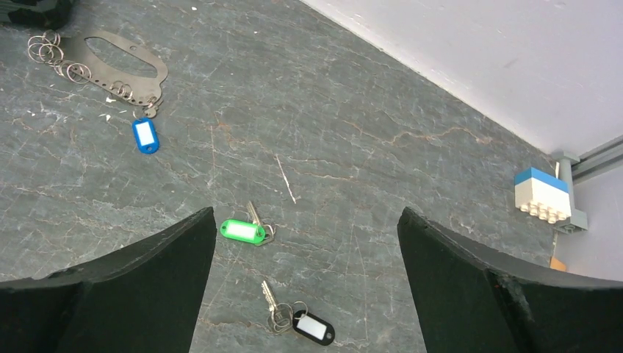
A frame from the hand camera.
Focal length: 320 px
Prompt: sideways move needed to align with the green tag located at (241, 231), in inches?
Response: Best guess: 2.8 in left.

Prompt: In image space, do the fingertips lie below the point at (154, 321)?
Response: No.

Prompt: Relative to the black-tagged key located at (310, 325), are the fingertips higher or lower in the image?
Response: The fingertips are higher in the image.

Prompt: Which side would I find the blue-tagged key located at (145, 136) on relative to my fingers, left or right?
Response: I'd say left.

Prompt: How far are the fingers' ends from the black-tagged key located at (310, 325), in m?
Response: 0.216 m in a straight line.

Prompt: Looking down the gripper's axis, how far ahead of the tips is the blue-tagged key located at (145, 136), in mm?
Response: 185 mm.

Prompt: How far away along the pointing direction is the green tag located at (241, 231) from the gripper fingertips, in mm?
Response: 90 mm more.

